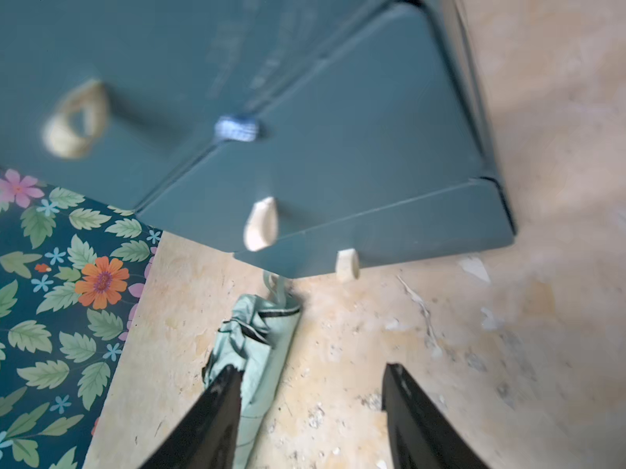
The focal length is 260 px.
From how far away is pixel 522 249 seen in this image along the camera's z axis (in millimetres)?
153

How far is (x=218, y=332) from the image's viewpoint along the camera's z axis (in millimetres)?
225

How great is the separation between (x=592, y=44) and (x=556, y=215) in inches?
4.33

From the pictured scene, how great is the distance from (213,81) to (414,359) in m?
0.175

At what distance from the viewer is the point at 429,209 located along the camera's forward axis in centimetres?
12.4

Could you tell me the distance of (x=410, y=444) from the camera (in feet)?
0.225

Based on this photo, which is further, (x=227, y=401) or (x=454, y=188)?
(x=454, y=188)

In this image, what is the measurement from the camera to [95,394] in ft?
1.732

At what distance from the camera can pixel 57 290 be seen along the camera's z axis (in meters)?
0.512

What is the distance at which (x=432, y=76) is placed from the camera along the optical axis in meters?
0.068

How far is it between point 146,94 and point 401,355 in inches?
7.25

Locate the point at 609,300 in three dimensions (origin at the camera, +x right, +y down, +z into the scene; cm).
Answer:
(13.5, 2.8, 12.6)

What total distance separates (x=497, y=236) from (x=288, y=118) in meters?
0.124

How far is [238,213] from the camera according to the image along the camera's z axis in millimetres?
141

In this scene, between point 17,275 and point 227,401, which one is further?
point 17,275

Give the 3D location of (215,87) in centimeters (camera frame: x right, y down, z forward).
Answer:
(-2.9, -4.1, 7.6)

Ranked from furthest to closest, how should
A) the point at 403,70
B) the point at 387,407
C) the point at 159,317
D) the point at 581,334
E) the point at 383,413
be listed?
the point at 159,317 → the point at 383,413 → the point at 581,334 → the point at 387,407 → the point at 403,70

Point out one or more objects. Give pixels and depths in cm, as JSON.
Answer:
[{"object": "white handle", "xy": [261, 223], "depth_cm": 11.9}, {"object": "umbrella", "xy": [262, 337], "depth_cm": 21.2}]
